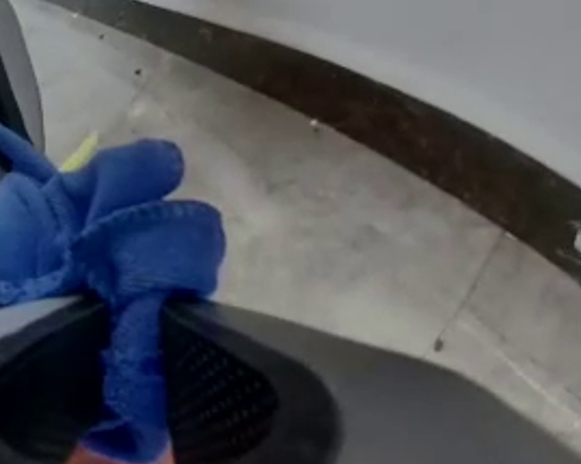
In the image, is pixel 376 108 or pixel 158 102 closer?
pixel 376 108

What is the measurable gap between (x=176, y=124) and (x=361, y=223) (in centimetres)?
21.6

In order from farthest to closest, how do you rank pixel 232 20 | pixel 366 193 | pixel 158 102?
pixel 158 102 → pixel 366 193 → pixel 232 20

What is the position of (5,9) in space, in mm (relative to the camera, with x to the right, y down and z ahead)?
(-116, -94, 80)

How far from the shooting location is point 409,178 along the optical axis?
0.955 feet

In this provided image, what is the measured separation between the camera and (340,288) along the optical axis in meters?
0.280

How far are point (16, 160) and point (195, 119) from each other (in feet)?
0.857

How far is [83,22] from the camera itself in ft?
1.399

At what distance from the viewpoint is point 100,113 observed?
1.186ft

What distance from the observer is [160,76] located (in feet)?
1.180

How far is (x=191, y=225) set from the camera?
0.361 ft

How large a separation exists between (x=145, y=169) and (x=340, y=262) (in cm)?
20.6

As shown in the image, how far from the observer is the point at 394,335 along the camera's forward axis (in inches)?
10.53

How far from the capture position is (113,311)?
0.095 m

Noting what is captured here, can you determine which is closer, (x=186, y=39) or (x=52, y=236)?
(x=52, y=236)

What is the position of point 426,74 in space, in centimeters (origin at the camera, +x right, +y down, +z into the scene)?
(8.7, -8.6, 19.4)

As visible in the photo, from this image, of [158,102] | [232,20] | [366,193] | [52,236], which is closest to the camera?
[52,236]

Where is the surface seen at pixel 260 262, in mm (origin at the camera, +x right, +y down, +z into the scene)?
(-25, 26, 292)

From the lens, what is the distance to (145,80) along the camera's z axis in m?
0.361

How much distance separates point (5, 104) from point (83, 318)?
95 mm

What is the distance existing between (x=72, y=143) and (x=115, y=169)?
1.161 ft

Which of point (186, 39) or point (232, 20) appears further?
point (186, 39)

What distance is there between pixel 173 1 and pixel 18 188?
0.880 feet
